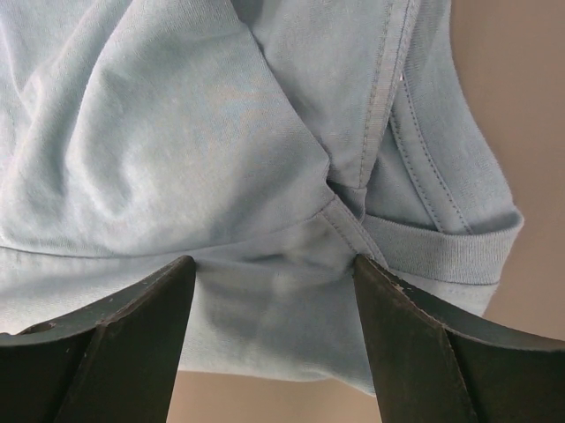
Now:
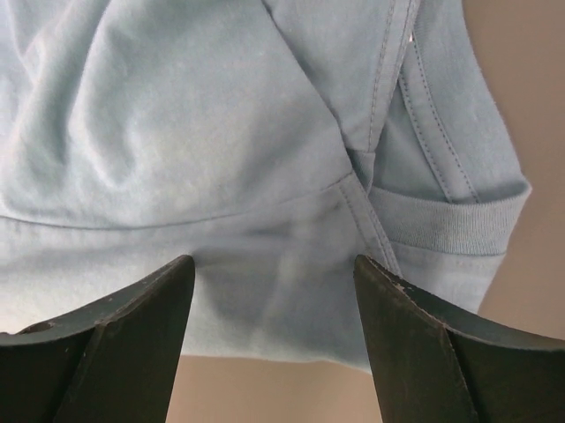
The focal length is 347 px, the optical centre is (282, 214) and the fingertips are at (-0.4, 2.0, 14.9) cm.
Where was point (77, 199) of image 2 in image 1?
[76, 229]
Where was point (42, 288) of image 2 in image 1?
[40, 313]
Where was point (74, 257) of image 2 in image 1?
[73, 283]
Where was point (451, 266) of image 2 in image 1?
[444, 293]
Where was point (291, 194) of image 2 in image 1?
[283, 224]
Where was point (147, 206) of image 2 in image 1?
[145, 236]
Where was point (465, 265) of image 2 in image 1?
[458, 293]
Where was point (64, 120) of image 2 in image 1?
[61, 154]
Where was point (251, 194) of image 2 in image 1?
[245, 225]
